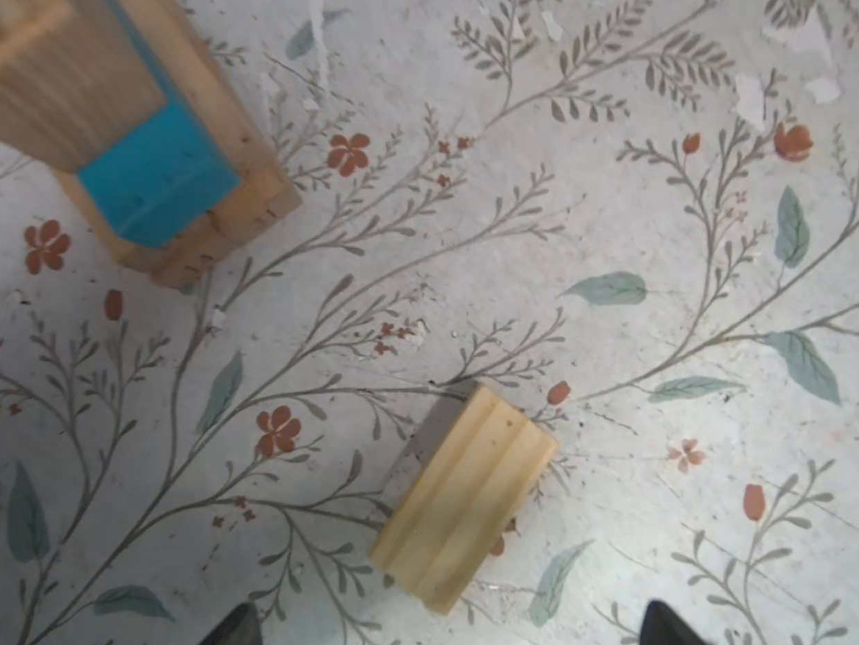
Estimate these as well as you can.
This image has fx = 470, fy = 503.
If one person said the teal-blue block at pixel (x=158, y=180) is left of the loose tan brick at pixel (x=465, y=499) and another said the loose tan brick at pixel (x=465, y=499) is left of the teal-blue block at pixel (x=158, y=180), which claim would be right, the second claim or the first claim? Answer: the first claim
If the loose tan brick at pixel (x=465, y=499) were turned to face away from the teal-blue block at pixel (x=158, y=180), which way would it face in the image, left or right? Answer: right
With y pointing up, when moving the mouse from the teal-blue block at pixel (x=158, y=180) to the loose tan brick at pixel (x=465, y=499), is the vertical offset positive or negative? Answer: negative
